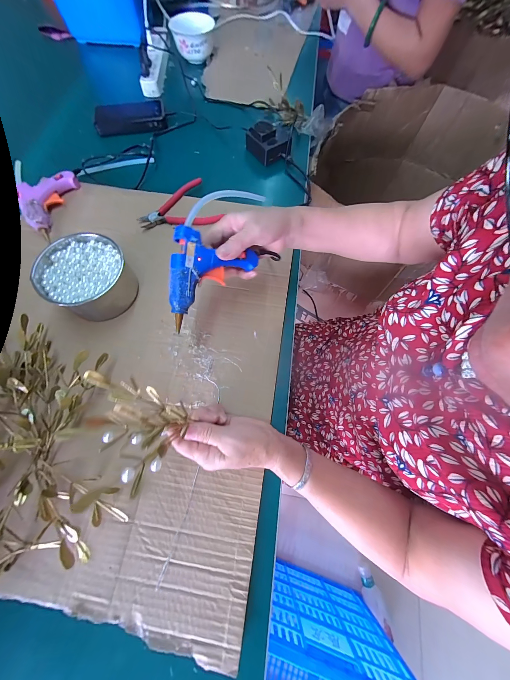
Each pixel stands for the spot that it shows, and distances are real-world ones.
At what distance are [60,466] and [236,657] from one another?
0.940ft

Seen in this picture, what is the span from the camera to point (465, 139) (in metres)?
0.738

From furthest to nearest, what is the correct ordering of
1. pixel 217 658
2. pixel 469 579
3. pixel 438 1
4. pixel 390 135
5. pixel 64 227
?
1. pixel 390 135
2. pixel 438 1
3. pixel 64 227
4. pixel 217 658
5. pixel 469 579

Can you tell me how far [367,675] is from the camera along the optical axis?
0.548m

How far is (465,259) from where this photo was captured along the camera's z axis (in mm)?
208

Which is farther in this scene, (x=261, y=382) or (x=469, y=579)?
(x=261, y=382)

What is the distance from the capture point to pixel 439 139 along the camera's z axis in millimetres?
764

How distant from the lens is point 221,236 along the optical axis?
0.305 meters

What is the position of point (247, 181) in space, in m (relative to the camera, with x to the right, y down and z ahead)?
(-0.016, -0.351, 0.521)

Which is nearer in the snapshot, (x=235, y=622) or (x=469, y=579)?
(x=469, y=579)

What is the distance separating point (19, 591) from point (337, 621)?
856 mm

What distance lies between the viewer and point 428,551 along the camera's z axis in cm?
23.3

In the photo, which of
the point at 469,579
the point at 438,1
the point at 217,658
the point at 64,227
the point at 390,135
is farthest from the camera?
the point at 390,135

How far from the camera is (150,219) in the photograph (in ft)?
1.448

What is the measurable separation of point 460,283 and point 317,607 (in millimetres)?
998

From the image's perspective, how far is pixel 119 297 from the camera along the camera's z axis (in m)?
0.374

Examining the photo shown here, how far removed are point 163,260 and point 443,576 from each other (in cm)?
53.9

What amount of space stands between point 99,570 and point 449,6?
1211 millimetres

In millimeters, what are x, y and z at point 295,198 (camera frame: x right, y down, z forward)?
(86, -299, 497)

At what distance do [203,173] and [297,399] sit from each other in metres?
0.532

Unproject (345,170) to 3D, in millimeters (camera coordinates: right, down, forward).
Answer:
(332, -626, 866)

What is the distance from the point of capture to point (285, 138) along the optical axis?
0.510 m

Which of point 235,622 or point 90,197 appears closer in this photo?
point 235,622
